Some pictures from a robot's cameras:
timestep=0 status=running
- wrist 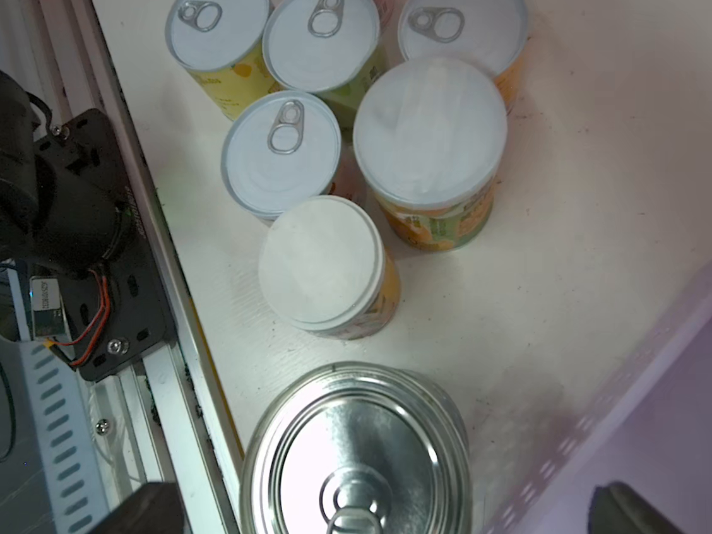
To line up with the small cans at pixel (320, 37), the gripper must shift left.
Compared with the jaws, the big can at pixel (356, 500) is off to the left.
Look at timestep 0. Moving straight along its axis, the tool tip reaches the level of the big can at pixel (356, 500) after 5 cm.
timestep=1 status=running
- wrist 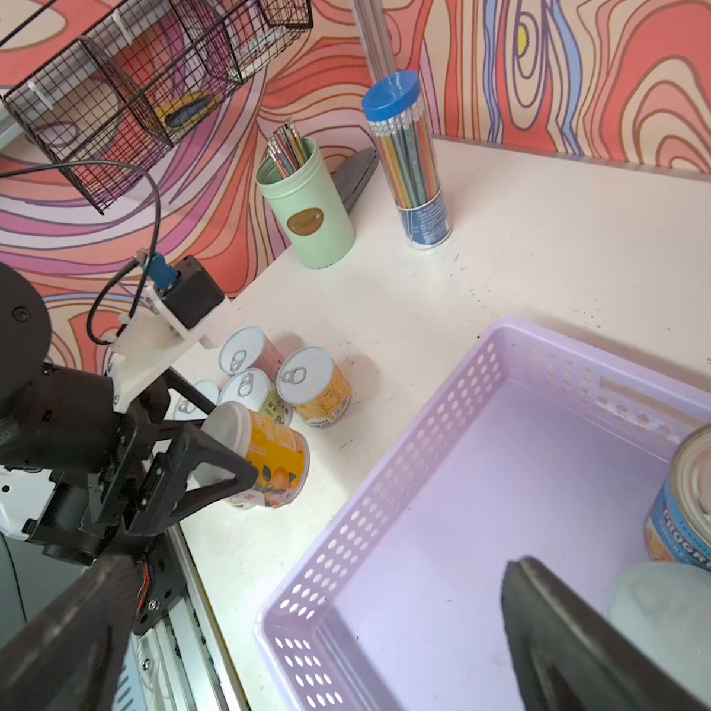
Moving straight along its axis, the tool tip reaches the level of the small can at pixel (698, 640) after 7 cm.
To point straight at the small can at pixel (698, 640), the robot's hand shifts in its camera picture down.
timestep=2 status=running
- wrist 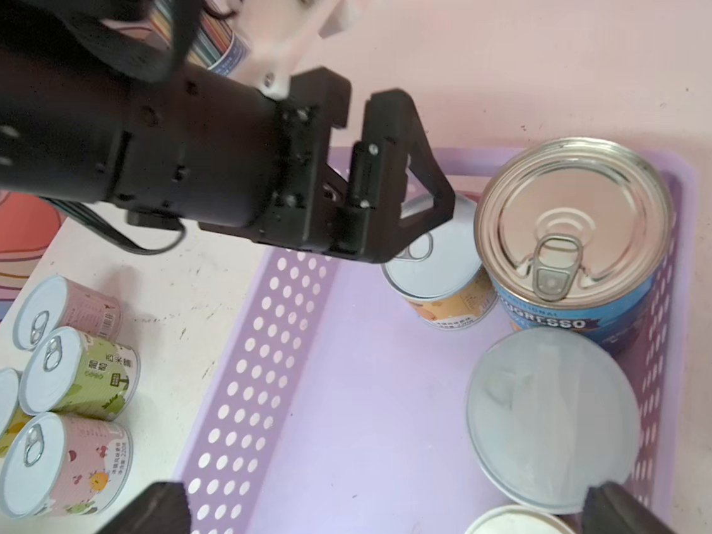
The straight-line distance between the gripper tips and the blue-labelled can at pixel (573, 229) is 15 cm.
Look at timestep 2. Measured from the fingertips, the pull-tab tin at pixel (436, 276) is 19 cm away.
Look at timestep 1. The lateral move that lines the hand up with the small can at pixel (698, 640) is 20 cm right.
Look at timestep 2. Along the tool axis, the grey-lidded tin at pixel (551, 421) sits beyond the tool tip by 8 cm.
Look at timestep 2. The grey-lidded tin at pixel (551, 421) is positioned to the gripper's right.
